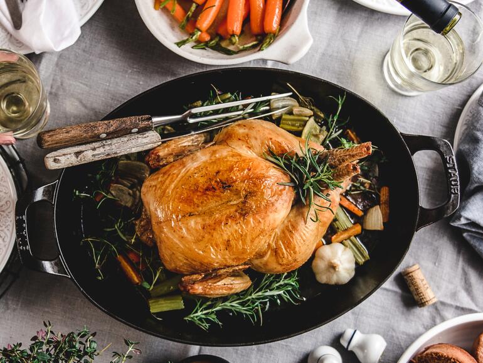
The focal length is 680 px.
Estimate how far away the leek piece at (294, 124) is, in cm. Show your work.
Opposite edges: (279, 122), (305, 125)
Real size ≈ 3.0 cm
Size in the image = √((305 - 279)² + (125 - 122)²) = 26 px
Depth = focal length · real size / size in the image = 680 · 3.0 / 26 = 78.5 cm
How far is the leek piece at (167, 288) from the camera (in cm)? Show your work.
Opposite edges: (150, 292), (180, 279)
Real size ≈ 3.7 cm
Size in the image = √((180 - 150)² + (292 - 279)²) = 33 px
Depth = focal length · real size / size in the image = 680 · 3.7 / 33 = 76.2 cm
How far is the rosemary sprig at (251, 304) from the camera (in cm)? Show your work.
Opposite edges: (186, 320), (298, 278)
Real size ≈ 13.6 cm
Size in the image = √((298 - 186)² + (320 - 278)²) = 120 px
Depth = focal length · real size / size in the image = 680 · 13.6 / 120 = 77.1 cm
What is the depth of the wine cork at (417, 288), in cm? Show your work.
Opposite edges: (408, 266), (429, 305)
Real size ≈ 5.2 cm
Size in the image = √((429 - 408)² + (305 - 266)²) = 44 px
Depth = focal length · real size / size in the image = 680 · 5.2 / 44 = 80.4 cm
